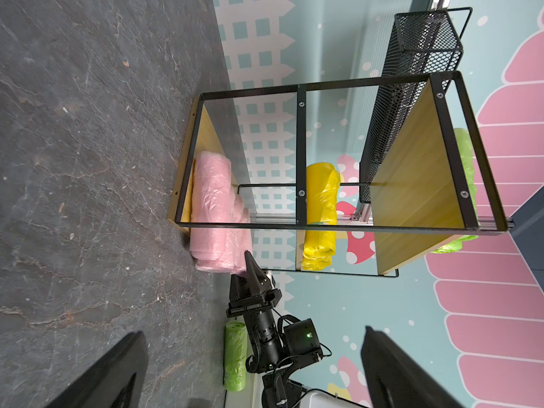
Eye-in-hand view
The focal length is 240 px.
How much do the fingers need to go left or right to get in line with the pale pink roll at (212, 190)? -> left 5.4 cm
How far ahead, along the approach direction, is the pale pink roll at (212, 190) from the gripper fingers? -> about 25.7 cm
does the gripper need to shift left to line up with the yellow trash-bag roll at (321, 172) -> no
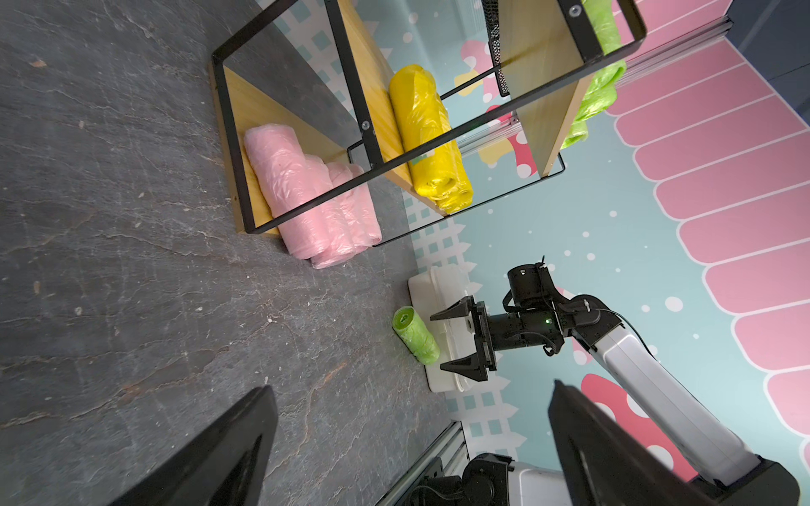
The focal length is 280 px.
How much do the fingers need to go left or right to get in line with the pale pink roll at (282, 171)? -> left 13.9 cm
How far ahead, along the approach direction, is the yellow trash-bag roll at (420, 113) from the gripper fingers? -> about 27.2 cm
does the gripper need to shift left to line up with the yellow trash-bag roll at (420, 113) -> no
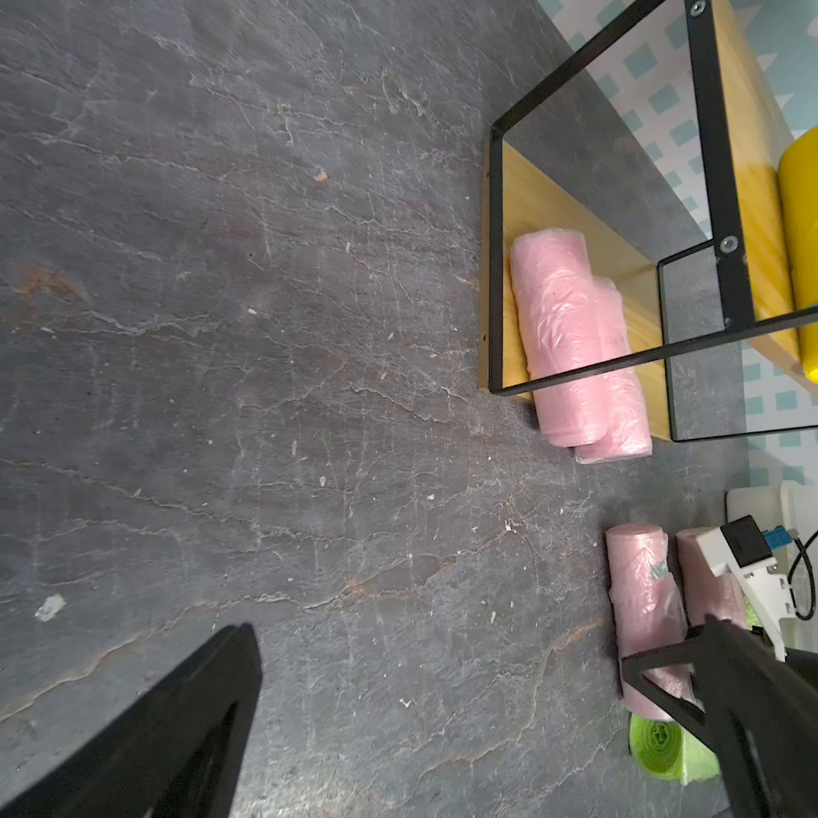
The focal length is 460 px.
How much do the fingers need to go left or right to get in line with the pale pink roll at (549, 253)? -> right 5.6 cm
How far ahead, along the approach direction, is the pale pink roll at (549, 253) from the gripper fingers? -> about 27.1 cm
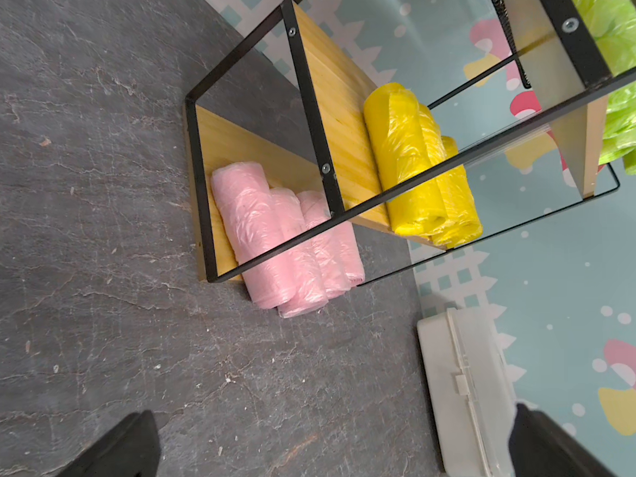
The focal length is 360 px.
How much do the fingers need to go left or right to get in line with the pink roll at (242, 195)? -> left 8.8 cm
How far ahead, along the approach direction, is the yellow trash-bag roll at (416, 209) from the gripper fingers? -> about 23.1 cm
